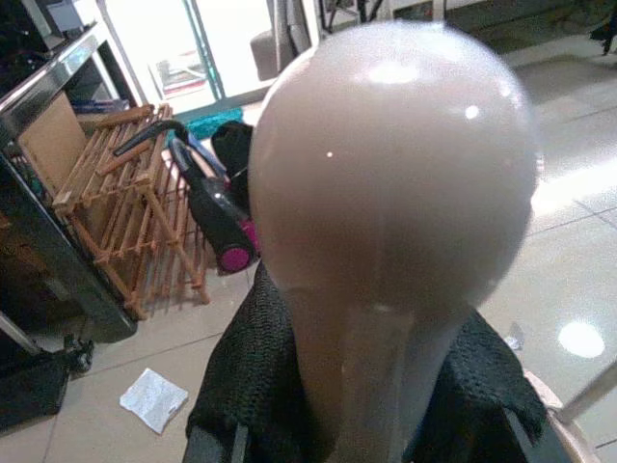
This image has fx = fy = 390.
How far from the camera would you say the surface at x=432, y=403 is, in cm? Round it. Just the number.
6
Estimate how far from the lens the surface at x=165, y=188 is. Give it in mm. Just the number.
1251
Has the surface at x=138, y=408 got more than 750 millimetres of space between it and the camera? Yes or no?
yes
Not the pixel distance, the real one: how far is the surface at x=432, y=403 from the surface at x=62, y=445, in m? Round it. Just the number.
1.21
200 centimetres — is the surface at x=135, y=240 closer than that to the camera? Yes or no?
yes
